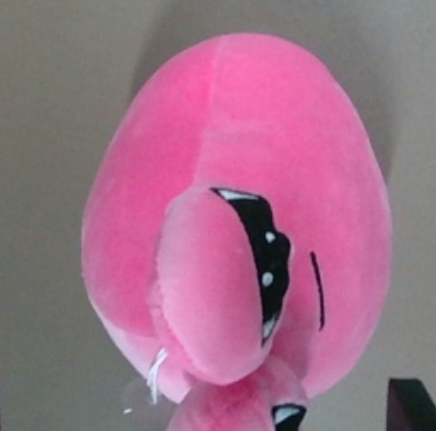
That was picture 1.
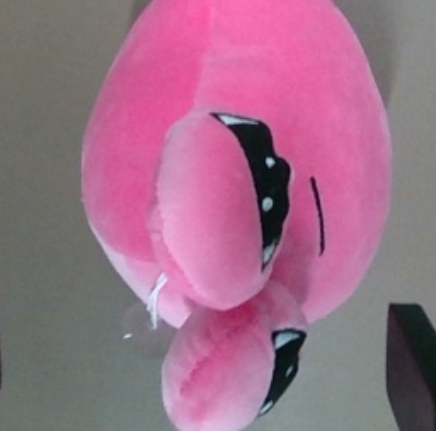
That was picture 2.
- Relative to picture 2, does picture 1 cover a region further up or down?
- Up
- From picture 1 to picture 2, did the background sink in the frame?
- No
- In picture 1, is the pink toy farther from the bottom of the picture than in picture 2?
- No
